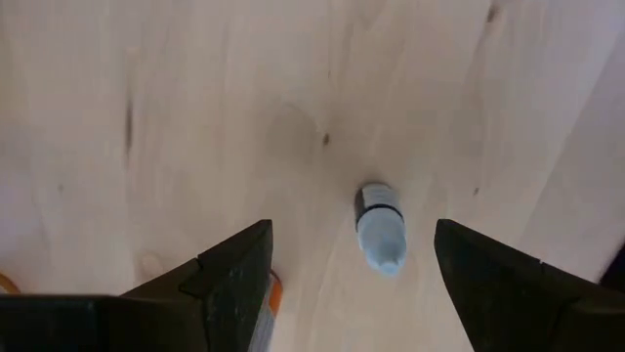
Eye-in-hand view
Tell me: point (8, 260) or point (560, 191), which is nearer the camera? Point (560, 191).
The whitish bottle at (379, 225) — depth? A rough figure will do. The camera is 12 centimetres from the whitish bottle at (379, 225).
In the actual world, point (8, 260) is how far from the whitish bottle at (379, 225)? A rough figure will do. Somewhere around 21 centimetres.
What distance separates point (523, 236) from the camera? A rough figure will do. Close to 15 centimetres.
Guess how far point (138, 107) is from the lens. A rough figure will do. Roughly 14 centimetres.
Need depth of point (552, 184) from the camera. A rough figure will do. Around 14 centimetres.
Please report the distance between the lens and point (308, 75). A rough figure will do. Its depth is about 13 centimetres.
